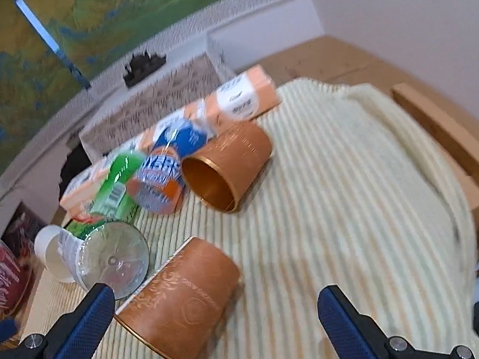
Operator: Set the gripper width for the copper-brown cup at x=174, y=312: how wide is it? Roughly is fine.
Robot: 6cm.
